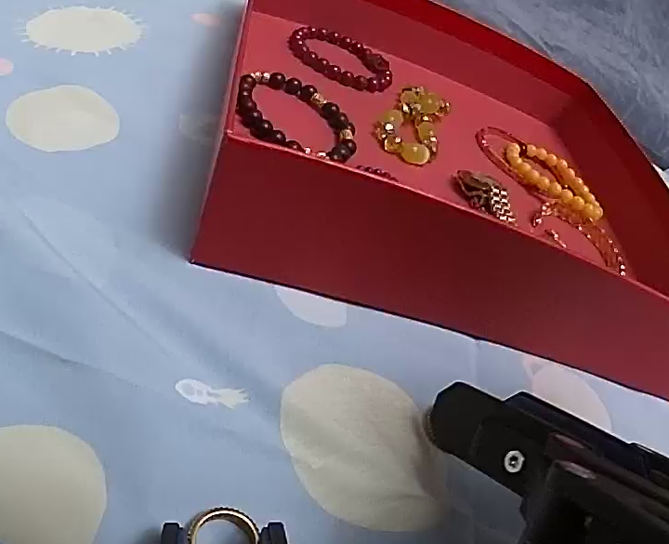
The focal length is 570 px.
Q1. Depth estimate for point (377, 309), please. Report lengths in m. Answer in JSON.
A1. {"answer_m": 0.191}

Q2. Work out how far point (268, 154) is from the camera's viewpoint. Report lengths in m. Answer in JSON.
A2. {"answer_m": 0.145}

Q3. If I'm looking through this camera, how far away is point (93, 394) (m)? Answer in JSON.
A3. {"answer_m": 0.130}

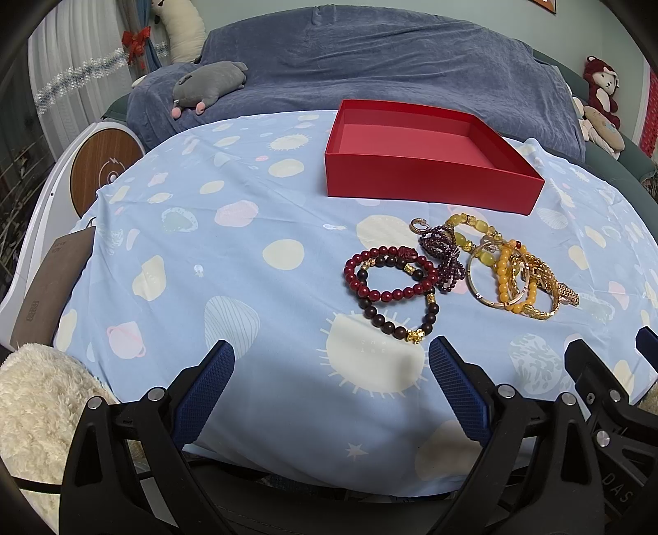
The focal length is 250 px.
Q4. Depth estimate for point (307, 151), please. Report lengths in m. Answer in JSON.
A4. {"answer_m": 0.332}

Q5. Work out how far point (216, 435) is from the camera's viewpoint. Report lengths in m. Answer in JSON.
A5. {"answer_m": 0.113}

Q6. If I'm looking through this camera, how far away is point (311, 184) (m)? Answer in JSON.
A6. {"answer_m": 0.270}

